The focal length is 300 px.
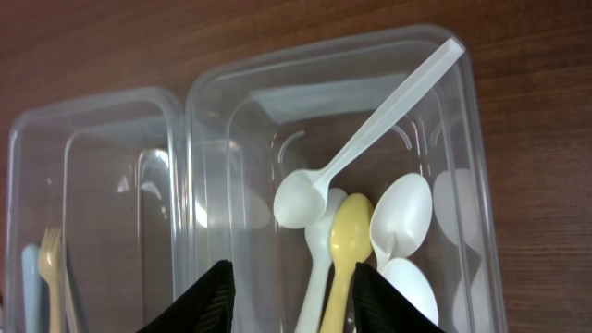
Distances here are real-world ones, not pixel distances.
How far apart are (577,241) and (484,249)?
0.170 ft

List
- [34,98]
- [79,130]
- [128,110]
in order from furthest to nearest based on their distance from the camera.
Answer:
[34,98] > [79,130] > [128,110]

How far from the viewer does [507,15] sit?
205 mm

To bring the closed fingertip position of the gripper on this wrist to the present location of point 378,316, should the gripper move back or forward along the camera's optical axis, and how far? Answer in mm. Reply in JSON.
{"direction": "back", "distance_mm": 27}

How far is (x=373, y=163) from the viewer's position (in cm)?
22.2

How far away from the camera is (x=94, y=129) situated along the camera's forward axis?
0.213 metres

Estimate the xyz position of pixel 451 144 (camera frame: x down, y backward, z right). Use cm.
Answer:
(-1.4, -20.9, 11.1)

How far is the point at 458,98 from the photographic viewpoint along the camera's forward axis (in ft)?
0.688

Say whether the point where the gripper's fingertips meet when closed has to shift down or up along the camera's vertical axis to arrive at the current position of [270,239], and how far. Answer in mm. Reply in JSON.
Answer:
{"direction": "down", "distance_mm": 24}

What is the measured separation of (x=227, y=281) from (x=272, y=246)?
0.513 ft

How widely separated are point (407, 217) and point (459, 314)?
7.3cm

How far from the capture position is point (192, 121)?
7.13 inches

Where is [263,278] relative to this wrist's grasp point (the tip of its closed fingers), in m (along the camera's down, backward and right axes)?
(0.056, -0.144, -0.024)

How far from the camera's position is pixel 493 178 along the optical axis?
20.0 centimetres

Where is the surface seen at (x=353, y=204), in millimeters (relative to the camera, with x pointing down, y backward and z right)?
(28, -213, 43)

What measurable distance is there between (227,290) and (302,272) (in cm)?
15.4

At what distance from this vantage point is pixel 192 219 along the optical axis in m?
0.261

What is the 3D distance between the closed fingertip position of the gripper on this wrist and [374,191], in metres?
0.140

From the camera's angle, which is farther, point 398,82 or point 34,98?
point 34,98

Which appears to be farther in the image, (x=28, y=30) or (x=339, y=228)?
(x=28, y=30)

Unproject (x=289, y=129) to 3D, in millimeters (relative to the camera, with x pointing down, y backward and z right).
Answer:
(-29, -240, -3)

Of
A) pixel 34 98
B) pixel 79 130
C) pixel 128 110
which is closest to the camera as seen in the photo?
pixel 128 110

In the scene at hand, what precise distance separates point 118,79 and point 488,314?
367 millimetres

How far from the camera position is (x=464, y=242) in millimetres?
202

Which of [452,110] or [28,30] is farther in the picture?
[28,30]

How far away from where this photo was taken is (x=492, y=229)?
0.198 meters

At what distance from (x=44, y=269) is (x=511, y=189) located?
16.59 inches
